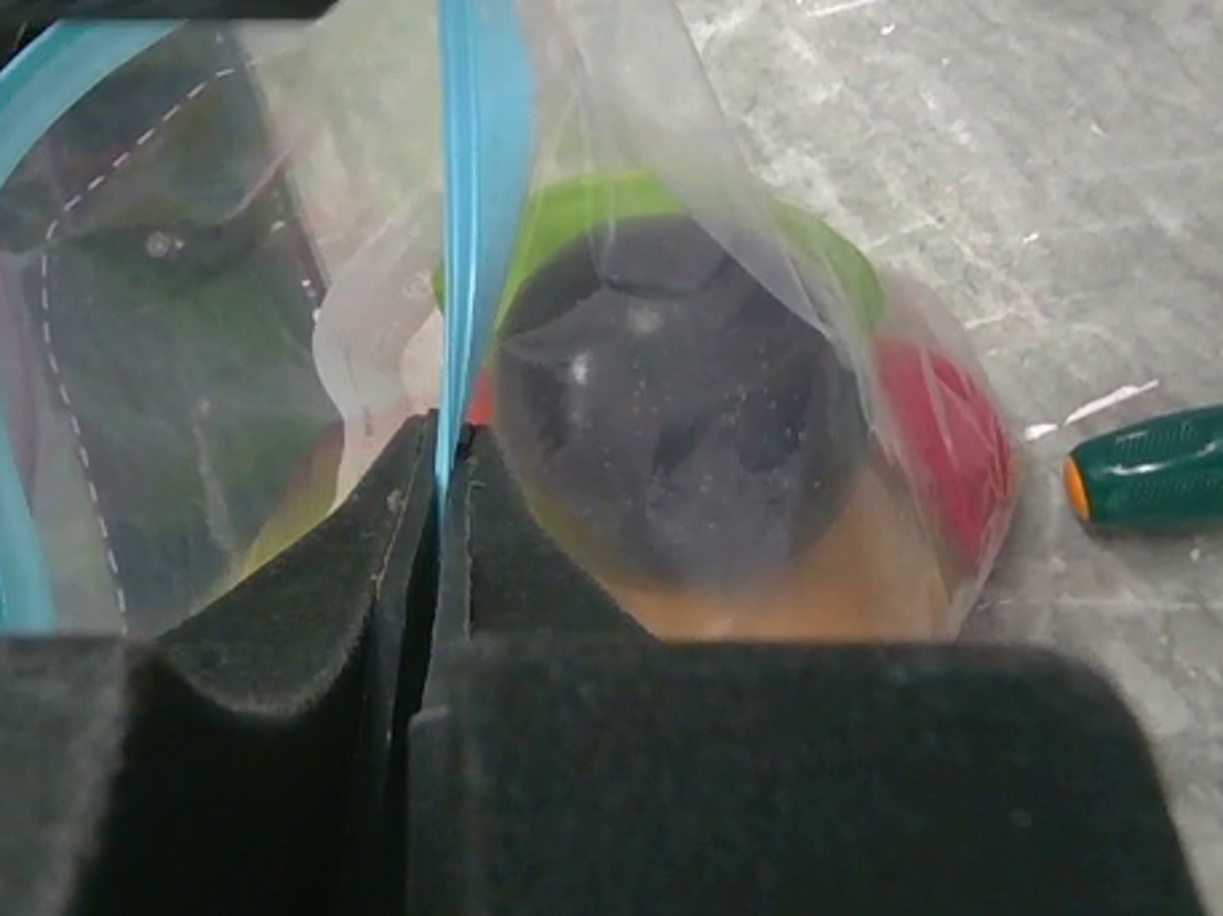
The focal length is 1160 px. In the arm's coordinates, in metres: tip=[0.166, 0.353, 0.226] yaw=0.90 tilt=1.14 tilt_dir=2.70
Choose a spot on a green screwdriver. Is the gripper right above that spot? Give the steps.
Green screwdriver: pixel (1216, 463)
Going straight down, the gripper lands at: (796, 506)
Offset right in the image ≈ 0.105 m
Offset up in the image ≈ 0.008 m
Image right, in the arm's axes = (cos(yaw), sin(yaw)) = (cos(0.90), sin(0.90)) = (0.622, 0.783)
Image up, in the arm's axes = (-sin(yaw), cos(yaw)) = (-0.783, 0.622)
Move = offset right · image right + offset up · image up = 0.105 · (0.622, 0.783) + 0.008 · (-0.783, 0.622) = (0.059, 0.087) m
Target = tip + move = (0.166, 0.353) + (0.059, 0.087) = (0.225, 0.440) m
Length of the move = √(0.059² + 0.087²) = 0.105 m
Lined up (within 0.02 m)? 0.105 ≥ 0.02, so no
